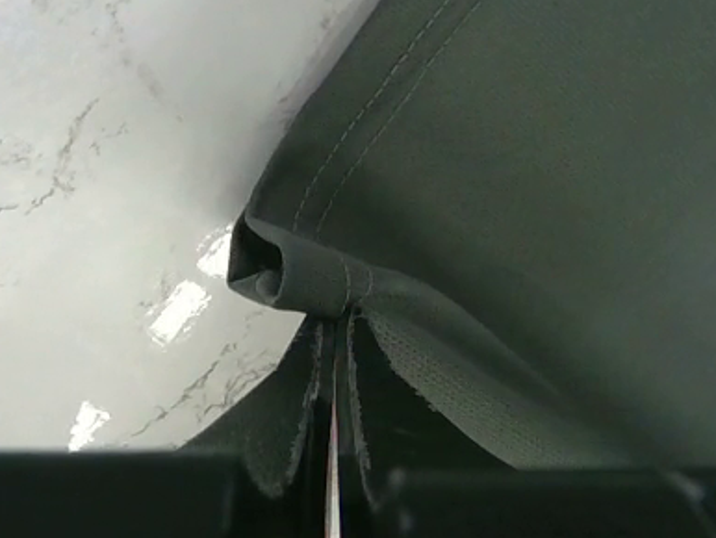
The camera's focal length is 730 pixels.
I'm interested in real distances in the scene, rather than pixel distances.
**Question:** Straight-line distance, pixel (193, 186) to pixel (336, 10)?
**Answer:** 2.1 inches

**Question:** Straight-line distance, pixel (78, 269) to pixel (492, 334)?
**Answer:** 4.5 inches

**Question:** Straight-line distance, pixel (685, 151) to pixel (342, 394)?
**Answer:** 5.5 inches

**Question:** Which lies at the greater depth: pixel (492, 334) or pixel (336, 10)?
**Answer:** pixel (492, 334)

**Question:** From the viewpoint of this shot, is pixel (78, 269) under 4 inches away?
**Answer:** no

